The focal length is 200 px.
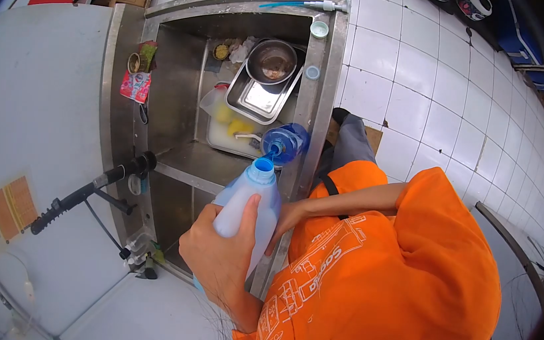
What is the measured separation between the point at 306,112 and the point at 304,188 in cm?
18.8

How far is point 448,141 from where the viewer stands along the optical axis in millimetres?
1013

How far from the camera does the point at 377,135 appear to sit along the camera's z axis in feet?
3.85

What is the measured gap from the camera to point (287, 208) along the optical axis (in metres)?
0.41

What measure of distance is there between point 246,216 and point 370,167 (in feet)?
1.25

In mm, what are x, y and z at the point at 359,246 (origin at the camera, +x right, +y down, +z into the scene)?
(104, 89, 211)

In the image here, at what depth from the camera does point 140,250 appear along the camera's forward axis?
74.9cm

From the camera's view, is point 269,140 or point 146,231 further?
point 146,231

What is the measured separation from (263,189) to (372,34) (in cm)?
128.8

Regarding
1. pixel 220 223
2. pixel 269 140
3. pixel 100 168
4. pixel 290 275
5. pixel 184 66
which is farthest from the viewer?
pixel 184 66

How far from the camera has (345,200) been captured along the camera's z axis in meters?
0.37

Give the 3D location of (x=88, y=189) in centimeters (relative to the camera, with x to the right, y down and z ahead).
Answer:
(-52.7, 5.0, 40.5)

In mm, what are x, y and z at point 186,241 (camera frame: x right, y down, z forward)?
(-92, 77, 198)

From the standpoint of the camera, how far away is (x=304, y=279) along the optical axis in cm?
26.1

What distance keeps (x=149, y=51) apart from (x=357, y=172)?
2.436ft

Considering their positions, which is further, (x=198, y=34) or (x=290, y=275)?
(x=198, y=34)

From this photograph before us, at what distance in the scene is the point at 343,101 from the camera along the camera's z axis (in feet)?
3.88

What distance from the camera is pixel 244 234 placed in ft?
0.72

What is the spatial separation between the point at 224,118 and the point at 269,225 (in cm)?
59.3

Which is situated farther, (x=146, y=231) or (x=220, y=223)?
(x=146, y=231)

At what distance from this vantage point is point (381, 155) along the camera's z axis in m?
1.19

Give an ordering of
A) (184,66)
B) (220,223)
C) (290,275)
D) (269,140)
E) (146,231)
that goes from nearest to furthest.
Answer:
(220,223)
(290,275)
(269,140)
(184,66)
(146,231)

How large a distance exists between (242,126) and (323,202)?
1.728 feet
